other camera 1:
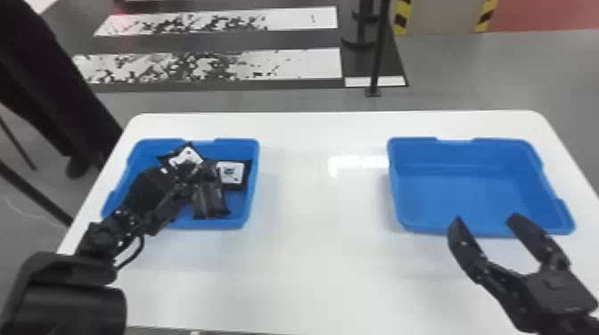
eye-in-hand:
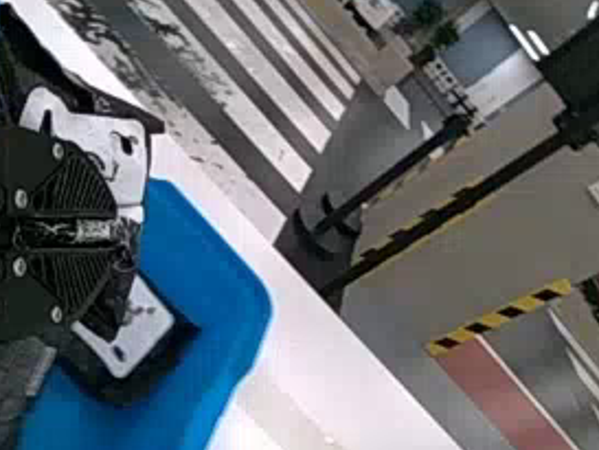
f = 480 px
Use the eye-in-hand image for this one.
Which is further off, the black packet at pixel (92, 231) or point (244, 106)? Point (244, 106).
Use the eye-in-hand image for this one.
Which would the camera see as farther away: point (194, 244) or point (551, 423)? Point (551, 423).
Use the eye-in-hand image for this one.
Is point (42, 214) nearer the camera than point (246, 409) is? Yes.
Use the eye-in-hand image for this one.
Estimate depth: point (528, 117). 251 cm.
